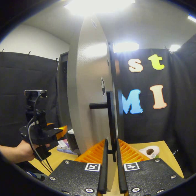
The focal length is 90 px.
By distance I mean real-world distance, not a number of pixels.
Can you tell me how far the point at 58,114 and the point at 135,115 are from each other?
1037 millimetres

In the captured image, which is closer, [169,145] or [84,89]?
[84,89]

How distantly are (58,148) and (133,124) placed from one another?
0.83 metres

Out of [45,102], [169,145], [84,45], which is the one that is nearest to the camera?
[84,45]

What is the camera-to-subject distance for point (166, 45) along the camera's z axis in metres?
0.89

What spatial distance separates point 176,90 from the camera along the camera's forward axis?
688mm

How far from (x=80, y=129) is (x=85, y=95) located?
5.3 centimetres

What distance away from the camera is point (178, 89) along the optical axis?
659mm

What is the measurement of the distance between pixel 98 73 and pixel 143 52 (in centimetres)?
124.4

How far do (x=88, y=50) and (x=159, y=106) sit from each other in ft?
3.13

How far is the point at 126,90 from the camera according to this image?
3.197ft

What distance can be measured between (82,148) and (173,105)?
104.1 cm

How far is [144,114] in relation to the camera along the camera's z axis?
832 millimetres

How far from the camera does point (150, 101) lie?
83.6 cm

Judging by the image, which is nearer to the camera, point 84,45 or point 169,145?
point 84,45

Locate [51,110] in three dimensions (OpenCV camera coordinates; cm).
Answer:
(-68.5, 19.6, 115.3)

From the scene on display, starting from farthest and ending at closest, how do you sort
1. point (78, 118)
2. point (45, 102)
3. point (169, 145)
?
point (45, 102) → point (169, 145) → point (78, 118)

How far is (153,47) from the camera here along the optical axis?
0.99m

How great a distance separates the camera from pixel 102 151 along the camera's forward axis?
3.92 inches

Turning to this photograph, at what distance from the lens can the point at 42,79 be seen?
106.9 cm

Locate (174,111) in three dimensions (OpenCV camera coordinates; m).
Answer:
(0.830, 0.170, 0.683)

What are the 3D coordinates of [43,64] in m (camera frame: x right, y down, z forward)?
(-0.873, -0.583, 1.074)

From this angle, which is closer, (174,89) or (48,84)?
(174,89)
